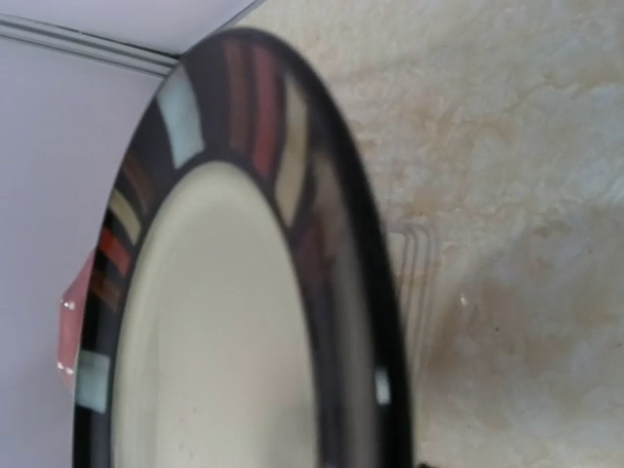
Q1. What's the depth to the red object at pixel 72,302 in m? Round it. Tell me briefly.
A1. About 0.36m from the camera.

